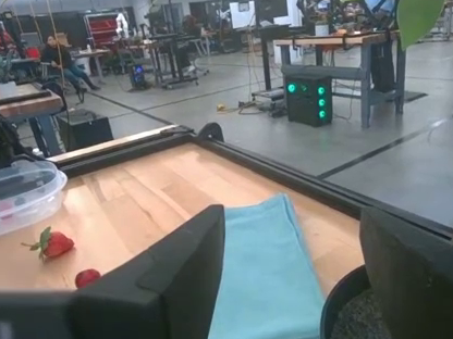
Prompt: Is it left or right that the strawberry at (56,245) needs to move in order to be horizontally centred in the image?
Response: right

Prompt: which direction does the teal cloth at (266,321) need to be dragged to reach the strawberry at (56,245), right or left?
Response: left

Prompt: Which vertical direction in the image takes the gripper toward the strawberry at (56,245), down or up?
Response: down

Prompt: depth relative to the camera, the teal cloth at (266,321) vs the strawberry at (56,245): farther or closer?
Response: closer

